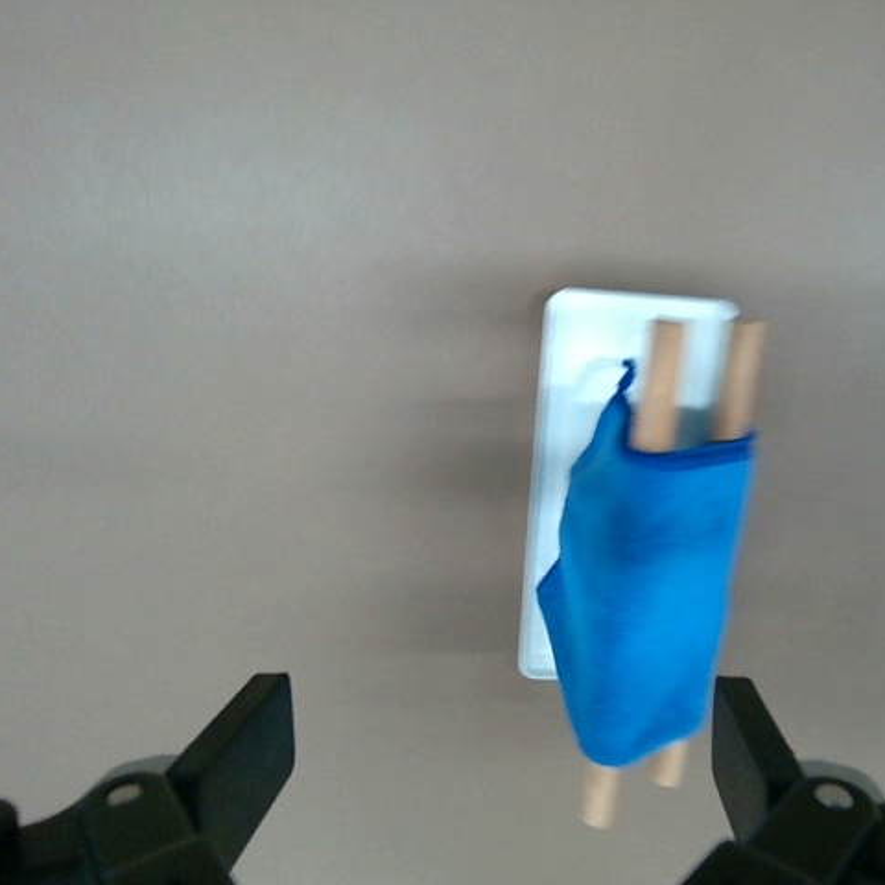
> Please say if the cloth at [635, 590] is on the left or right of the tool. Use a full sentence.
To grasp the cloth, the jaws have to slide right.
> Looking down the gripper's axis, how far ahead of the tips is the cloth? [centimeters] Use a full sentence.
Moving straight along its axis, the tool tip reaches the level of the cloth after 13.9 cm.
